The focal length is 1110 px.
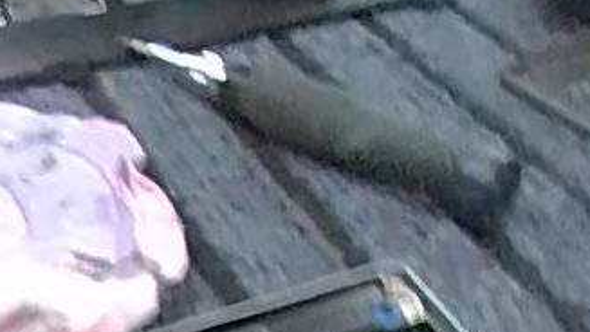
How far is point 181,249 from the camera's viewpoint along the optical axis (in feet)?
0.91

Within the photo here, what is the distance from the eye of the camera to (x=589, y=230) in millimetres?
303

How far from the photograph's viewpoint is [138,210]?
287 mm

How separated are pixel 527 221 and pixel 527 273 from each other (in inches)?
0.78

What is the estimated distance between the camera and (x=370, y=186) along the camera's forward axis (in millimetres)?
314

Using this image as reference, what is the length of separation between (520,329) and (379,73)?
12.4 centimetres

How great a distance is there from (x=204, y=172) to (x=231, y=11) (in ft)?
0.29

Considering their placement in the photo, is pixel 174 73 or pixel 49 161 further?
pixel 174 73

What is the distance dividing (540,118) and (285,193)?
0.292 ft

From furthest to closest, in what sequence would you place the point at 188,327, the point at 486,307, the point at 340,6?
the point at 340,6 → the point at 486,307 → the point at 188,327

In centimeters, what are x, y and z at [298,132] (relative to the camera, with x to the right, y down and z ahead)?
(0.1, -1.0, 32.8)

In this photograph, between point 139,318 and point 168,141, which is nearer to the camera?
point 139,318

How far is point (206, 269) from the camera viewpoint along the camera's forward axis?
282 millimetres

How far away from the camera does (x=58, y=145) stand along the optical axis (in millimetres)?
323

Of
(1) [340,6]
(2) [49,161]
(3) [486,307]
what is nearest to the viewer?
(3) [486,307]

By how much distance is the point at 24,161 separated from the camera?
1.020ft

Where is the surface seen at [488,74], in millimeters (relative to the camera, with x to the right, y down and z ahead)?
(64, -30, 373)

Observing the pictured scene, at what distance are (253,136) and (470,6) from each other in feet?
0.40

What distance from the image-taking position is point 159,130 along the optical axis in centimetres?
34.9

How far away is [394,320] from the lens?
10.11 inches

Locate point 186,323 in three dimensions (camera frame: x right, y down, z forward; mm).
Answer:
(-25, 36, 253)

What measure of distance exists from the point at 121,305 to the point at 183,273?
2.4 cm

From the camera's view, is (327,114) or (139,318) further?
(327,114)
